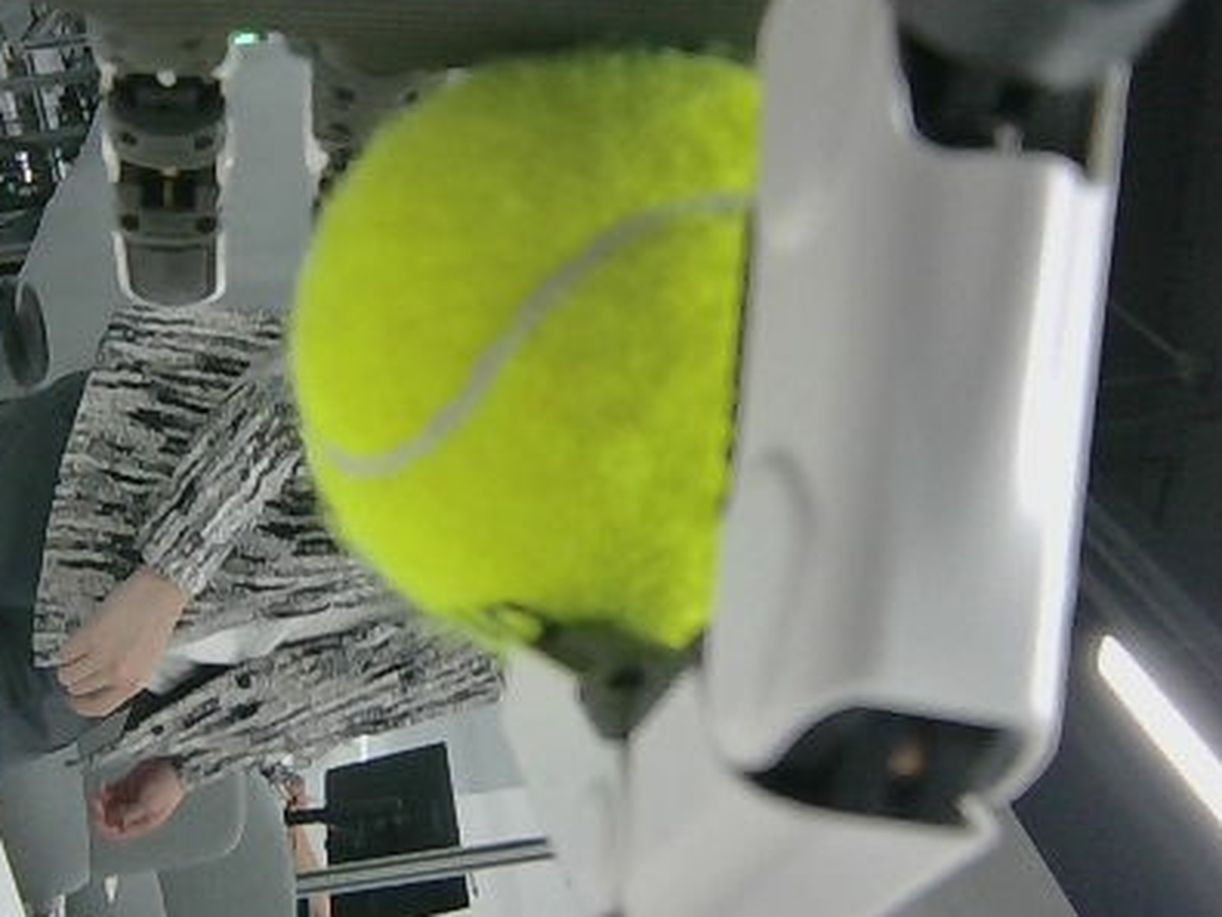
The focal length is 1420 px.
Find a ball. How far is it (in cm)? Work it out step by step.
Location: (544, 344)
Endpoints: (487, 646), (539, 61)
Span in the image = sqrt((539 - 487)**2 + (646 - 61)**2) = 587 px
Actual span ~ 4.5 cm
Depth = focal length * actual span / span in the image = 1420 * 4.5 / 587 = 10.9 cm
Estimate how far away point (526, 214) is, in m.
0.103
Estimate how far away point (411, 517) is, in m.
0.107
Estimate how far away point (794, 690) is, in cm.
7.3
